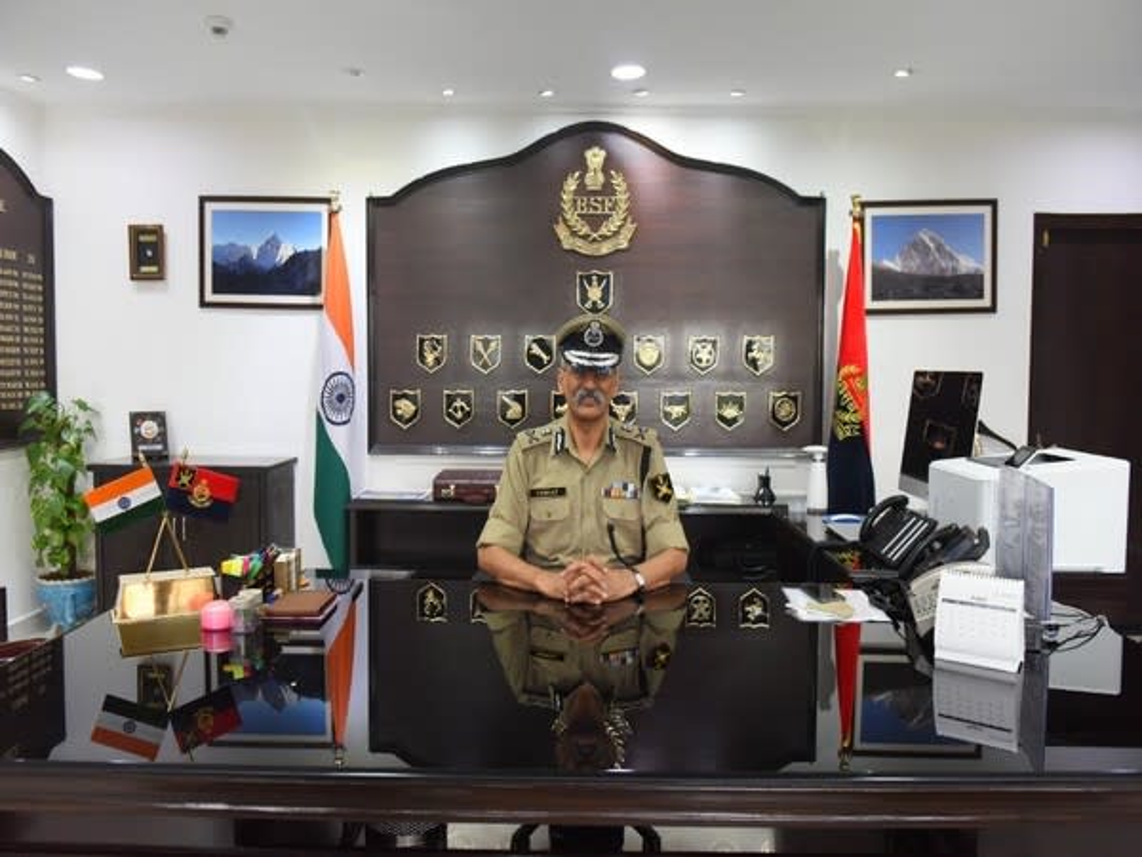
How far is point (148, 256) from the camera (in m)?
4.270
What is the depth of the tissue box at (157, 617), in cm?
150.5
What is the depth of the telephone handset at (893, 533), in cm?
195.1
